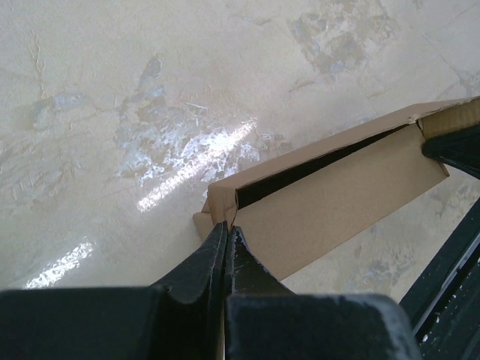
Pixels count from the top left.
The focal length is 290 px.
Question: how far r the fingers from the box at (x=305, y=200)
Report lengths in inches. No need to be exact. Reply in plain English.
Answer: 2 in away.

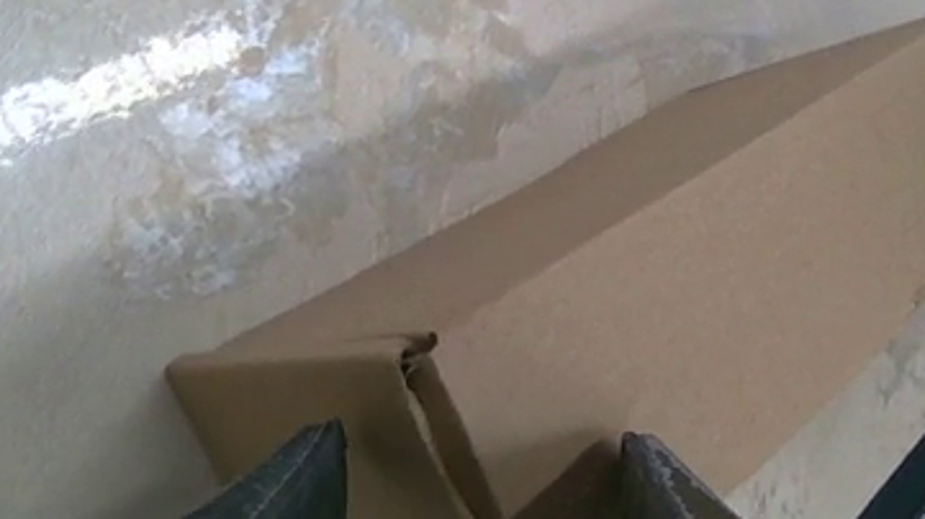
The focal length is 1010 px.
Question: how far r the fingers from the box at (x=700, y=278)
Report lengths in inches. No need to be exact. Reply in plain English.
Answer: 2 in away.

